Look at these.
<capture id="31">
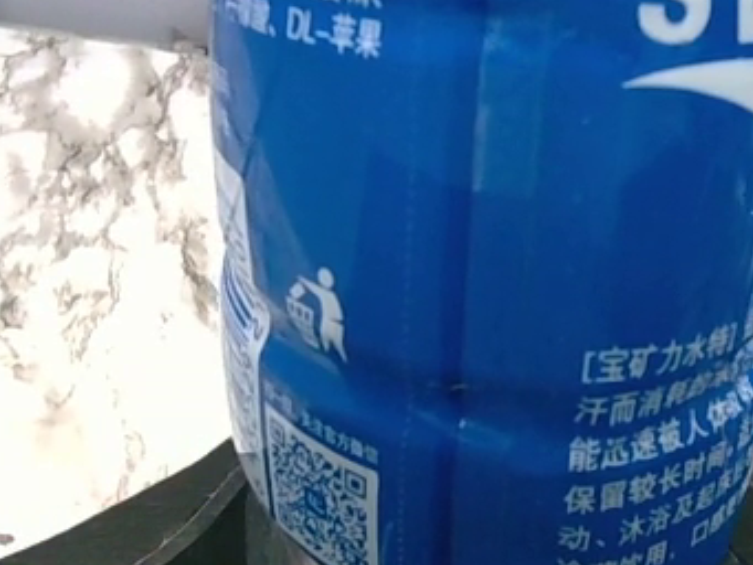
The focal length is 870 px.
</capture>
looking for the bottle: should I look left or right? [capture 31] right
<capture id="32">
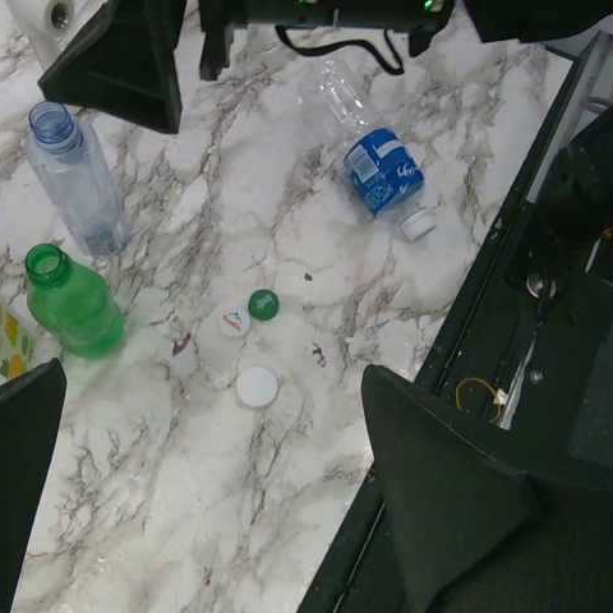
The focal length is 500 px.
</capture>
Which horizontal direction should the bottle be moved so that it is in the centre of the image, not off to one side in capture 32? right
